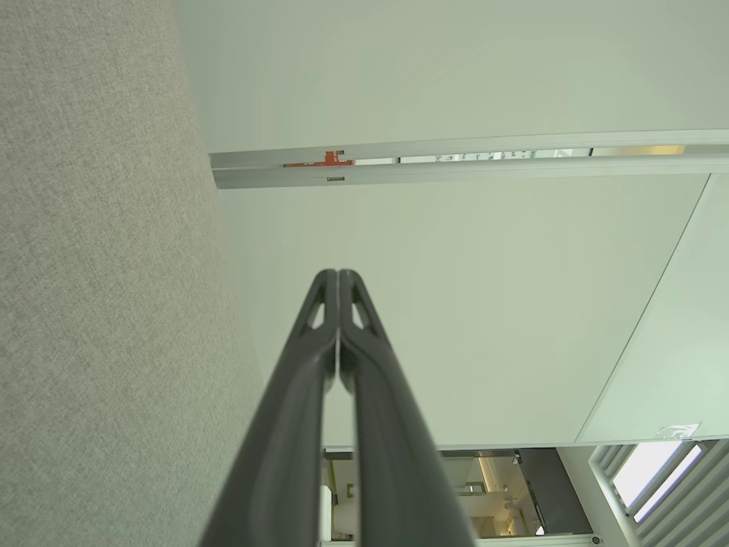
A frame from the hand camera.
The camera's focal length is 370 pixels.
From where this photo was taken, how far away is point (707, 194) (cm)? 77.9 cm.
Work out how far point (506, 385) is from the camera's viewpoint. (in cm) 110.9 cm.
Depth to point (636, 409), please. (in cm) 117.3 cm.
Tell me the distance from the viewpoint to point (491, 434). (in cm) 125.0 cm.
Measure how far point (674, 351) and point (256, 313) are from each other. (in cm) 109.9 cm.
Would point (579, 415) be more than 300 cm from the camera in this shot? No.
